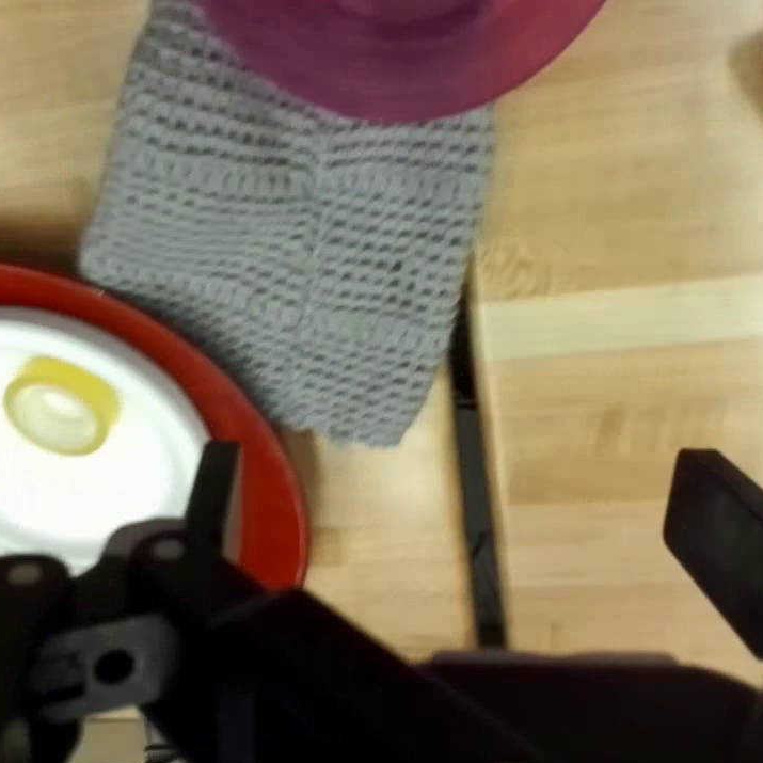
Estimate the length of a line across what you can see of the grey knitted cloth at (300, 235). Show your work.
True span ≈ 13.2 cm
Endpoints: (108, 164), (459, 294)
Span in the image = √((459 − 108)² + (294 − 164)²) = 374 px
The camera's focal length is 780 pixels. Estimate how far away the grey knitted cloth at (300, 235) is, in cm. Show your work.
Depth = focal length × true span / span in the image = 780 × 13.2 / 374 = 27.5 cm
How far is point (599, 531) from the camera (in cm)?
36.1
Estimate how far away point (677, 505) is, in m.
0.159
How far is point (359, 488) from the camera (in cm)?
35.5
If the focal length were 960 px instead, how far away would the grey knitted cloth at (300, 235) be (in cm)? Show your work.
Depth = focal length × true span / span in the image = 960 × 13.2 / 374 = 33.9 cm
